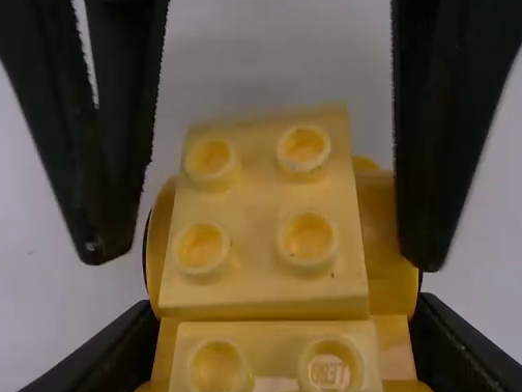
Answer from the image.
wrist frame vert delta from the gripper axis to the assembly at [268, 216]: Up by 0.035 meters.
depth to the assembly at [268, 216]: 0.070 meters.
the assembly at [268, 216] offset left or right of the jaws: Left by 0.003 meters.
